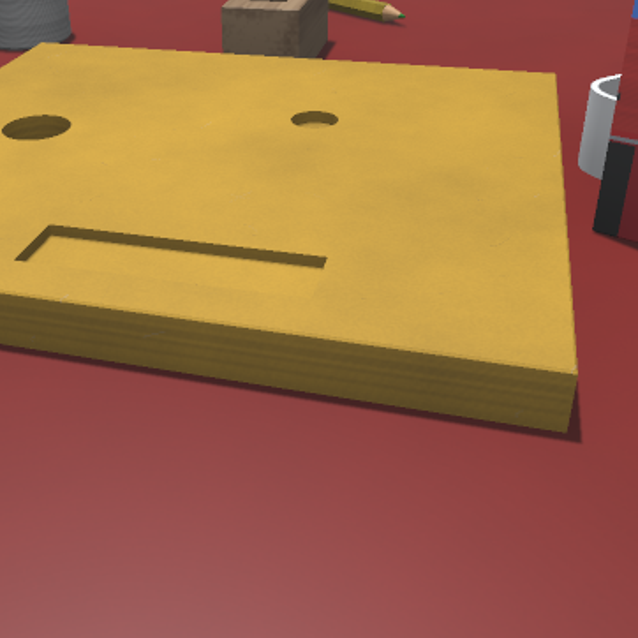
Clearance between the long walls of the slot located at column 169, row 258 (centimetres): 2cm
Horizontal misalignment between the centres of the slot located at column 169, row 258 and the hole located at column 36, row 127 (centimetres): 10cm
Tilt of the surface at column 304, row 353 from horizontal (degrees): 90°
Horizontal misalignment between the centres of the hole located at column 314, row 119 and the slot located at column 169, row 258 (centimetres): 9cm
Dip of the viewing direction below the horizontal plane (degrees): 34°
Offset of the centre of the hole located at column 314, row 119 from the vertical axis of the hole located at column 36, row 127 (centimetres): 9cm
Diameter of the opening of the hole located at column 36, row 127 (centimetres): 2cm
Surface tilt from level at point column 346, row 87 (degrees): 0°
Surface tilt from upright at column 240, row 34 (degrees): 0°
